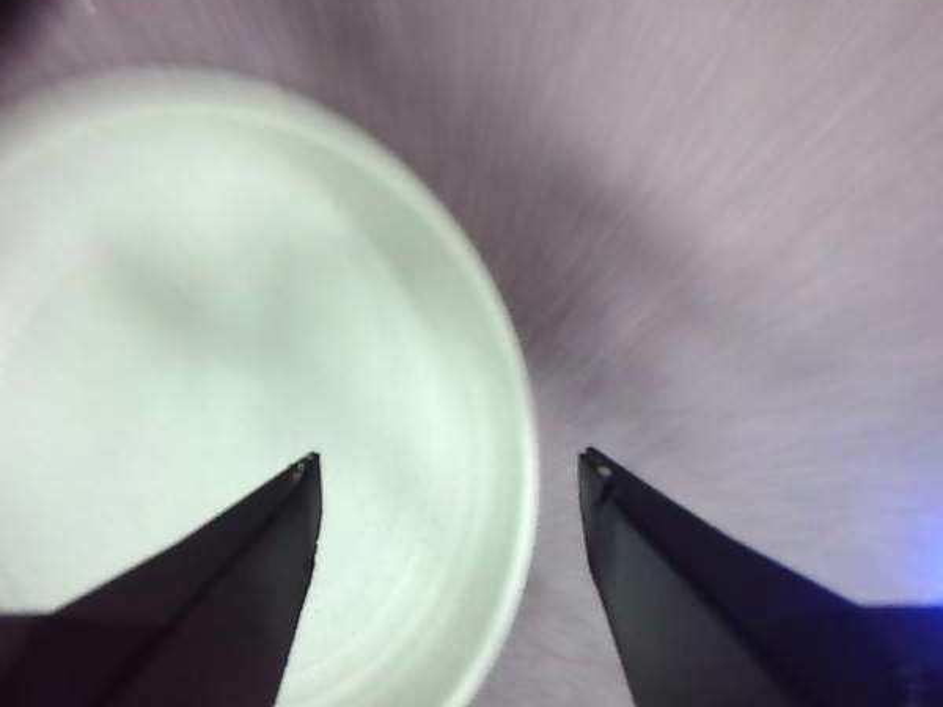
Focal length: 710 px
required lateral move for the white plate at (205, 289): left
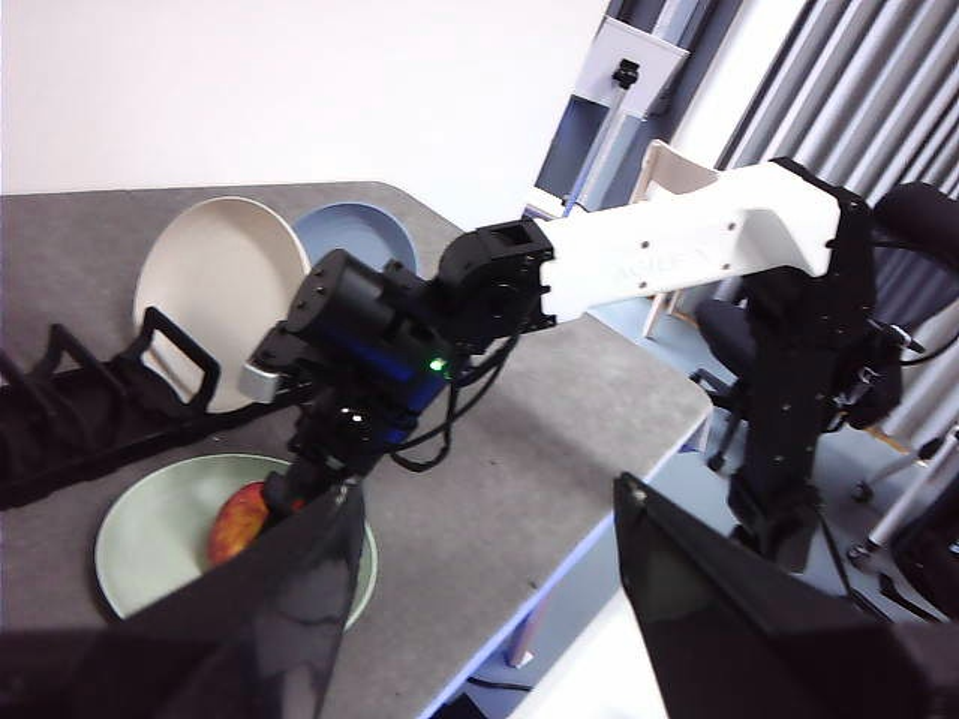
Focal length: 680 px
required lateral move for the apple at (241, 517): left
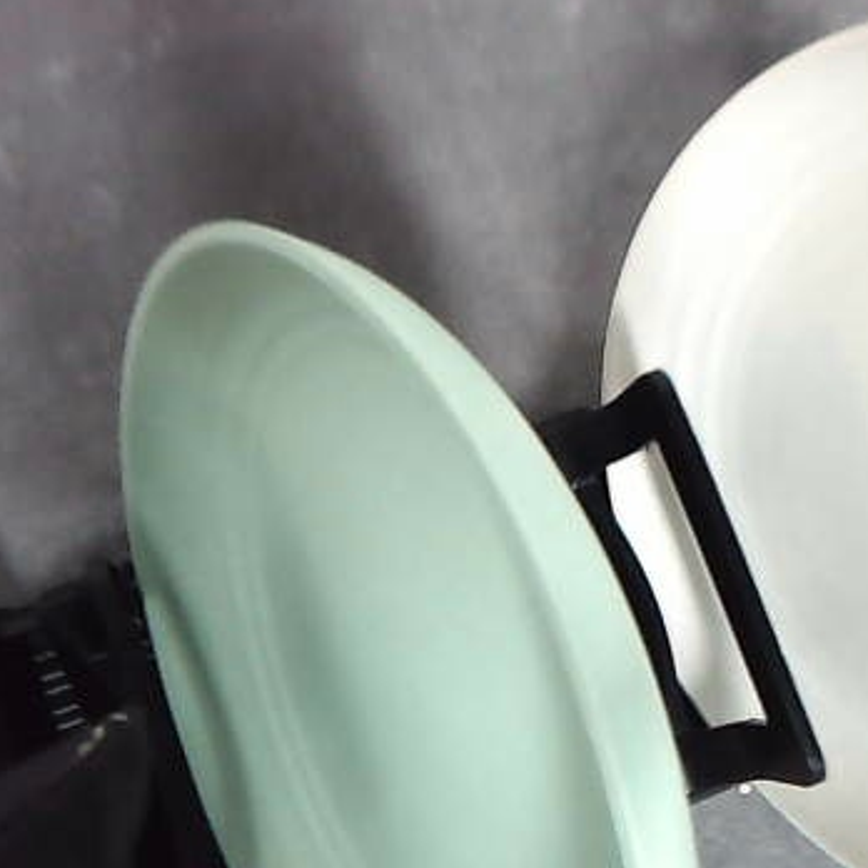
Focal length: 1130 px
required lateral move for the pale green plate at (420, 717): left
